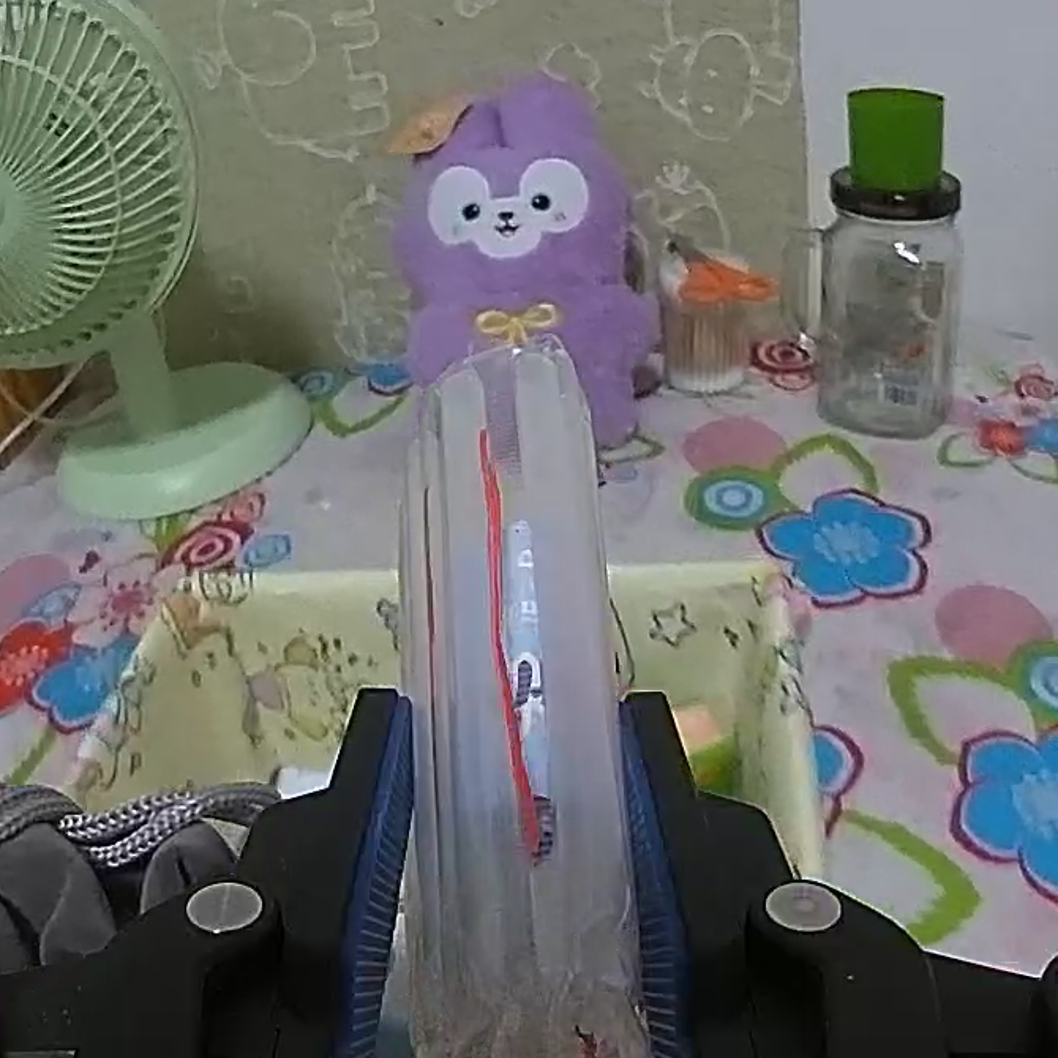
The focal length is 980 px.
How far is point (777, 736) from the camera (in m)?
0.23
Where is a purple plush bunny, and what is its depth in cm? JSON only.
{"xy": [510, 232], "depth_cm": 52.3}
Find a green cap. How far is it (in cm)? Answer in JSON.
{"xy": [896, 125], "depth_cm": 43.6}
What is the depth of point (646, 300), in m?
0.57
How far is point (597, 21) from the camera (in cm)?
55.0
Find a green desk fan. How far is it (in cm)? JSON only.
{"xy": [2, 133], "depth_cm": 38.6}
